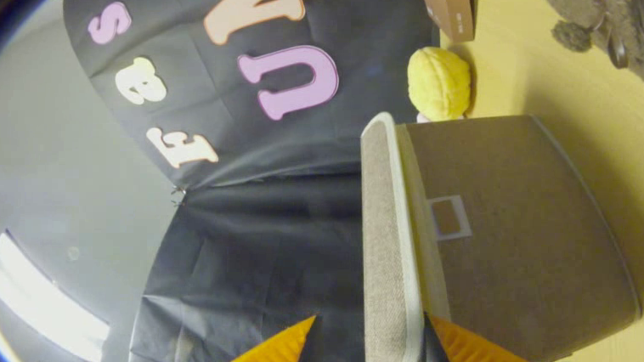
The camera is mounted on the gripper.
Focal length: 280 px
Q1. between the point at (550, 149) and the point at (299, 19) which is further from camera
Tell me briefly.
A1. The point at (299, 19) is the more distant one.

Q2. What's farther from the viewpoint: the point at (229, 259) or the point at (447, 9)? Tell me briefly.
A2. The point at (229, 259).

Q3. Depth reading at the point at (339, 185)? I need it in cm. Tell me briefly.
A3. Roughly 113.7 cm from the viewpoint.

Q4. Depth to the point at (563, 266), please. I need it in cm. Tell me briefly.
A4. Maybe 12.6 cm.

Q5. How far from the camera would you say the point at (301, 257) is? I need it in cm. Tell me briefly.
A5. It's 94.4 cm away.

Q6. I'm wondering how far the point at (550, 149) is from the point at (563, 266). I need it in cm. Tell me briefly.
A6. Around 14.4 cm, point to point.

